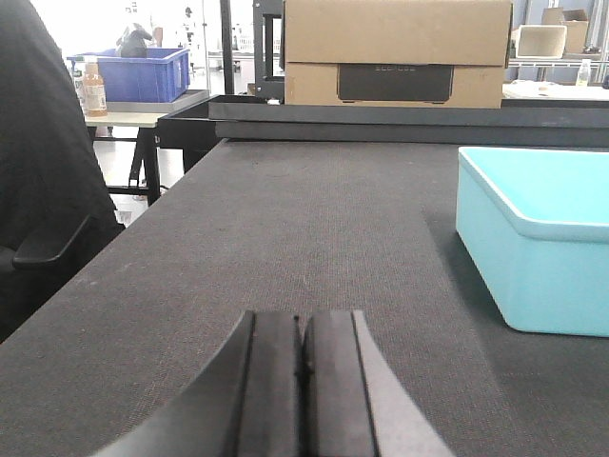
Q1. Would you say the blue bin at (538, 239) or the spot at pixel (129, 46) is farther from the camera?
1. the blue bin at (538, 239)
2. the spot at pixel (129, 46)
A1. 2

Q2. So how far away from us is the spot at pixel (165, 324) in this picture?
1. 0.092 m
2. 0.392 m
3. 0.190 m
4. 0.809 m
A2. 2

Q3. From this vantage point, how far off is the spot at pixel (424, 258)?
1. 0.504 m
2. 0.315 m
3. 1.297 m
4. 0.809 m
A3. 1

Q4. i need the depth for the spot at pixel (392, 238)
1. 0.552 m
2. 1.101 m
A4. 1

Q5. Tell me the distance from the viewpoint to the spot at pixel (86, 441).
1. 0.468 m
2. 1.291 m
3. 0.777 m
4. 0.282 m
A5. 4

